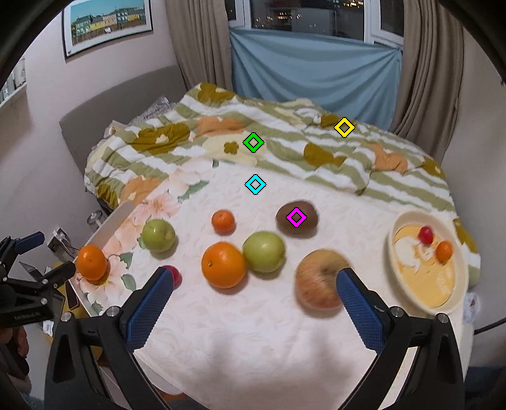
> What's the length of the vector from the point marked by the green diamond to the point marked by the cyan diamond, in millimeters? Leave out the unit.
462
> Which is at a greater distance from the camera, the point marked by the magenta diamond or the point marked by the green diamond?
point marked by the green diamond
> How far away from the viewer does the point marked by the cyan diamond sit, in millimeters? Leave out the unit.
372
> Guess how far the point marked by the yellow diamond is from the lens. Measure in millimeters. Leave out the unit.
912
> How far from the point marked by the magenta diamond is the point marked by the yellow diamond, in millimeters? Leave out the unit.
924
